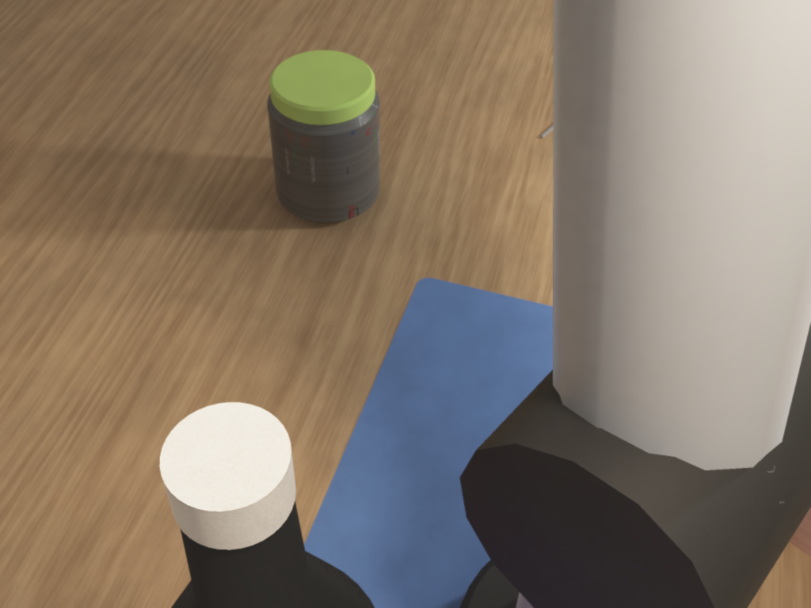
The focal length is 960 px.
The picture puts the surface at 584,463 at a depth of 28.9 centimetres.
The picture puts the surface at 384,123 at a depth of 80.9 centimetres.
The picture puts the jar near 325,135 at a depth of 65.8 centimetres.
The picture puts the surface at 246,550 at a depth of 22.8 centimetres.
The picture puts the surface at 349,87 at a depth of 66.2 centimetres.
